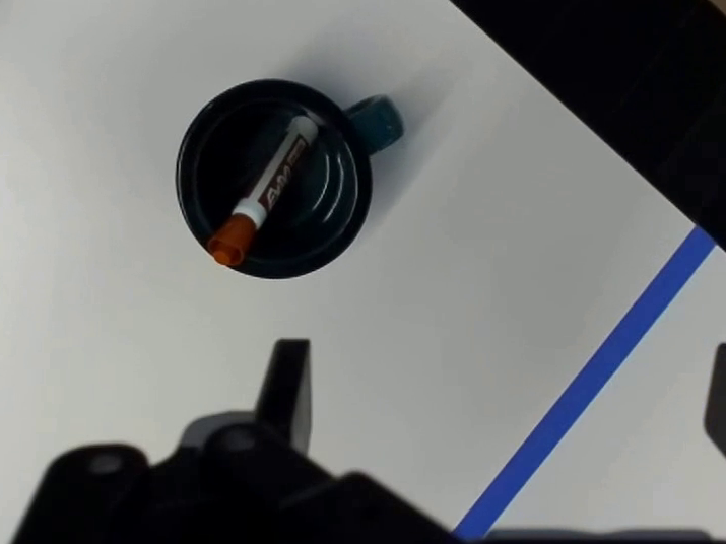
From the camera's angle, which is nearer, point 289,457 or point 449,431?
point 289,457

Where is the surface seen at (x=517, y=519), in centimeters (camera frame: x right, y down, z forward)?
(11.8, 19.0, 56.9)

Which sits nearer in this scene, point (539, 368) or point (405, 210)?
point (405, 210)

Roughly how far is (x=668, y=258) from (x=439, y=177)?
0.613 ft

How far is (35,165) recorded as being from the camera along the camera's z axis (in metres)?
0.458

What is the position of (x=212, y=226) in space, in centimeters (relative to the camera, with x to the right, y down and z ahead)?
(-7.8, -2.4, 38.9)

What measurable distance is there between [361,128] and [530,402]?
259 millimetres

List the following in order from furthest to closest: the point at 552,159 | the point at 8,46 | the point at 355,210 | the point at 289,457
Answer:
the point at 552,159, the point at 8,46, the point at 355,210, the point at 289,457

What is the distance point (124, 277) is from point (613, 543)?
0.429 metres

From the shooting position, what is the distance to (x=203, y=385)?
504mm

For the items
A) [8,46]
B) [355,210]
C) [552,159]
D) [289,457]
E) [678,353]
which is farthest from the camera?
[678,353]

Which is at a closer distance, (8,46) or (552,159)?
(8,46)

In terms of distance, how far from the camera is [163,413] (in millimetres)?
503

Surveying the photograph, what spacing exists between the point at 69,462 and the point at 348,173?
0.316 m

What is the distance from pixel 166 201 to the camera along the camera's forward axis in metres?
0.475

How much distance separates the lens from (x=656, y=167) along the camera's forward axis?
1.348 m

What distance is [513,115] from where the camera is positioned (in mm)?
504

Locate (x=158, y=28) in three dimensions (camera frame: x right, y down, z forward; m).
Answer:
(-0.124, -0.148, 0.455)

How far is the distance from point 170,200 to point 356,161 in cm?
14.5

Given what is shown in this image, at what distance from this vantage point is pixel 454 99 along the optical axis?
0.495 meters

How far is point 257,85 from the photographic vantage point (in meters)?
0.380

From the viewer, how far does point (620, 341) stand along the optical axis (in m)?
0.552

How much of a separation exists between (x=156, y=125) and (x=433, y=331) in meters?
0.230
